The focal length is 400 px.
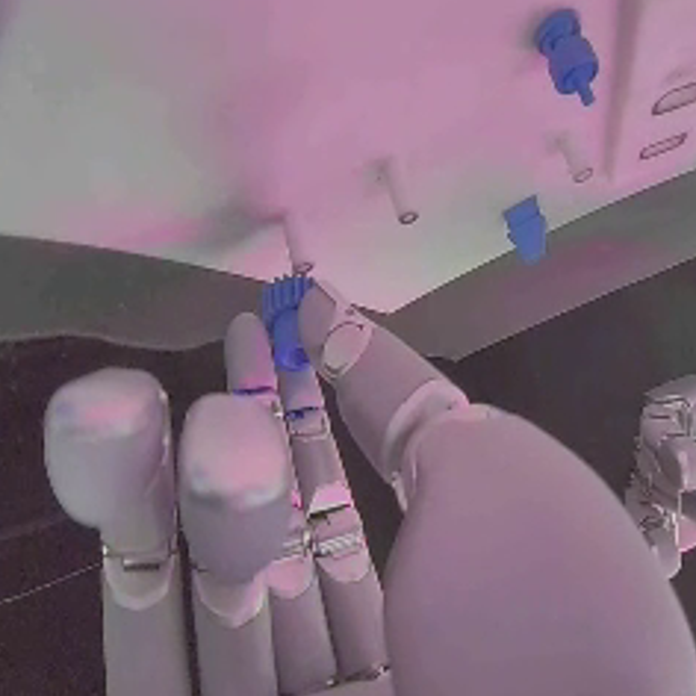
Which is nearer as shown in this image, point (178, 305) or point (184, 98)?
point (184, 98)

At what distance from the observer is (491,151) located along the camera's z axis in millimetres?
152

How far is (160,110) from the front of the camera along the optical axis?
0.294 ft

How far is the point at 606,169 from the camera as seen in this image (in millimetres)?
182

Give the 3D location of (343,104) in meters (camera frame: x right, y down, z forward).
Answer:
(-0.003, -0.057, 0.111)

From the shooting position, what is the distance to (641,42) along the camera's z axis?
9.0 centimetres

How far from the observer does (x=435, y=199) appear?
178mm

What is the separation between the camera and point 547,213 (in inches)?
8.79

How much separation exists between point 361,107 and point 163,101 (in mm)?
55

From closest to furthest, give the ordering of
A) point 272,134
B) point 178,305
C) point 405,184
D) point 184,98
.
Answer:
point 184,98
point 272,134
point 405,184
point 178,305

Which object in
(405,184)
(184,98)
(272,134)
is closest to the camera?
(184,98)

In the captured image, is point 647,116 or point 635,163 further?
point 635,163

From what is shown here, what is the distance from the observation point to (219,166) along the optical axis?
0.116 m

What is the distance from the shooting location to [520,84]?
0.118 m

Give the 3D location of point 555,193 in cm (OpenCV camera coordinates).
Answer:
(11.3, -7.4, 20.1)

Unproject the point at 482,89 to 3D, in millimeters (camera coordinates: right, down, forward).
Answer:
(41, -69, 118)

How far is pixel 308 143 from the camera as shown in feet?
0.398

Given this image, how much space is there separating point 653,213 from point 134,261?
1.151 ft

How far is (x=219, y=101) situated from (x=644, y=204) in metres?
0.288

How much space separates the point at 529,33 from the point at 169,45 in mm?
93

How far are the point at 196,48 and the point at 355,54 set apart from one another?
3.9cm

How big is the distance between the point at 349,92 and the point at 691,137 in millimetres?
167

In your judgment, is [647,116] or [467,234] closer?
[647,116]
